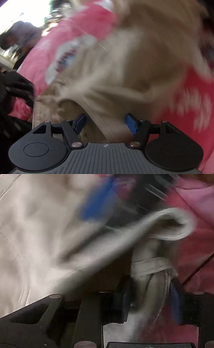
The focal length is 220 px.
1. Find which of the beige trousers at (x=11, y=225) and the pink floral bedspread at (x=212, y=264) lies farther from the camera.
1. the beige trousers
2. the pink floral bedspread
2.
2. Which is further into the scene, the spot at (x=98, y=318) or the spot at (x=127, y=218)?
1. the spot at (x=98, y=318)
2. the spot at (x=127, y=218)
2.
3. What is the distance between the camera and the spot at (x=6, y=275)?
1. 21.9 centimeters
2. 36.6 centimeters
1.
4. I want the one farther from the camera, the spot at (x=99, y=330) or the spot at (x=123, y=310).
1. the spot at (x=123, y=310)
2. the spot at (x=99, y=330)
1.
